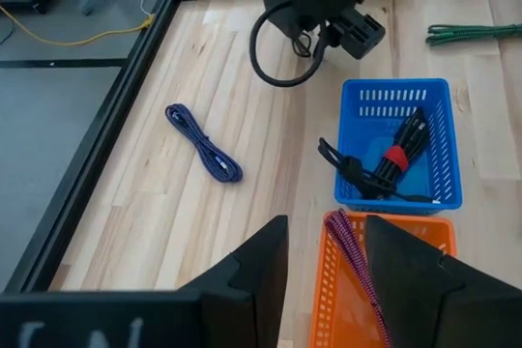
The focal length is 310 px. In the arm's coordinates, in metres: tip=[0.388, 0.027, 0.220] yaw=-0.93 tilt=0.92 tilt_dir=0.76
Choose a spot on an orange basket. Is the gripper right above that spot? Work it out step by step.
Orange basket: pixel (340, 302)
Spot straight below the gripper: (349, 320)
Offset right in the picture ~ -0.007 m
Offset up in the picture ~ 0.017 m
Picture right, in the arm's axes = (cos(yaw), sin(yaw)) = (cos(-0.93), sin(-0.93)) = (0.598, -0.802)
Picture up, in the arm's axes = (-sin(yaw), cos(yaw)) = (0.802, 0.598)
Move = offset right * picture right + offset up * picture up = -0.007 * (0.598, -0.802) + 0.017 * (0.802, 0.598) = (0.009, 0.016) m
New position = tip + move = (0.388, 0.027) + (0.009, 0.016) = (0.397, 0.043) m
Length of the move = sqrt(0.009**2 + 0.016**2) = 0.018 m
Lined up (within 0.02 m)? 0.018 < 0.02, so yes
